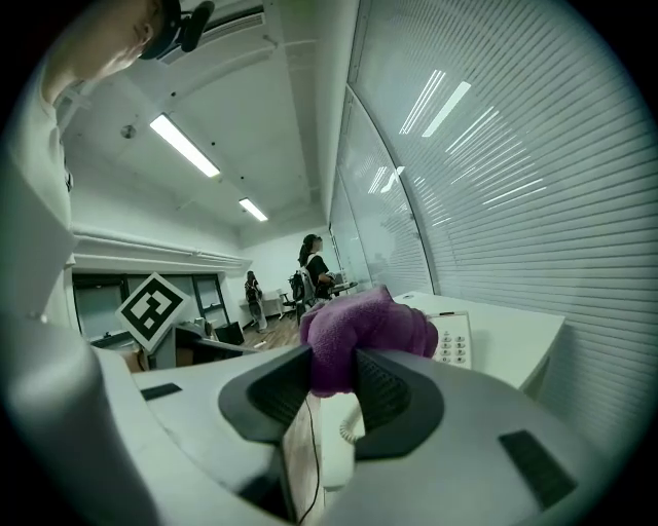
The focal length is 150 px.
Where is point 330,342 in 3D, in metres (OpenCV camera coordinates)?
(0.000, 0.049, 0.094)

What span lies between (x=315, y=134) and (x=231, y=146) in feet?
4.93

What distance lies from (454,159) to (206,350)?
0.79m

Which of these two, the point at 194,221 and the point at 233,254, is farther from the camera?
the point at 233,254

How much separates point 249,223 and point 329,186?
11.335 ft

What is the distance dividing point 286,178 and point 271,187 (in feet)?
1.54

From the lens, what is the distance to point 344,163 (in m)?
1.59

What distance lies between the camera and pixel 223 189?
281.1 centimetres

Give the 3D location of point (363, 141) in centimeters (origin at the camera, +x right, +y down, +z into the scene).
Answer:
(25.4, -97.6, 100.1)

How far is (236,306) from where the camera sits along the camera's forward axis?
4.06 meters

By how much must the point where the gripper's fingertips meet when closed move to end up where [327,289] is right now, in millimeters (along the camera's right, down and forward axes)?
(-35, 237, 1863)

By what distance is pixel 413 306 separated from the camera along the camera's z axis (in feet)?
2.19

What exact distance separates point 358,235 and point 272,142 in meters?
2.35

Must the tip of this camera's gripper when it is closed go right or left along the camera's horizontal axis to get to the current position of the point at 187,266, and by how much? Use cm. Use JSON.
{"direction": "left", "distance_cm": 282.0}

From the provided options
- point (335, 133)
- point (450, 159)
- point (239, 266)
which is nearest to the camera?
point (450, 159)

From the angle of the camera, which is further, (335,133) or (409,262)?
(335,133)

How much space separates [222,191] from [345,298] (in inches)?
158.97

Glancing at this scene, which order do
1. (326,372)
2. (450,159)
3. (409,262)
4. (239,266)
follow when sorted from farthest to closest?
(239,266), (409,262), (450,159), (326,372)

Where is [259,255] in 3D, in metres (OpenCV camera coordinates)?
(-2.315, -0.368, 4.784)

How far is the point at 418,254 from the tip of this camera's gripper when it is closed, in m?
0.86

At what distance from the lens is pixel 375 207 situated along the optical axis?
1.19 metres

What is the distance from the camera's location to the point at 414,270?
0.88 meters

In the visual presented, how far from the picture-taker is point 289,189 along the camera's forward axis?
3.92 meters

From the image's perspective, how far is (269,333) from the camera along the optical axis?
3303mm

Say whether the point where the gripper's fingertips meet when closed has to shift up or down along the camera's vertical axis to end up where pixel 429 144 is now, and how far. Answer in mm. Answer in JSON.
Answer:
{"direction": "up", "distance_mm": 563}

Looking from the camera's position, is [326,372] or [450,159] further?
[450,159]

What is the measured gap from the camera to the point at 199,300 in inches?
117.88
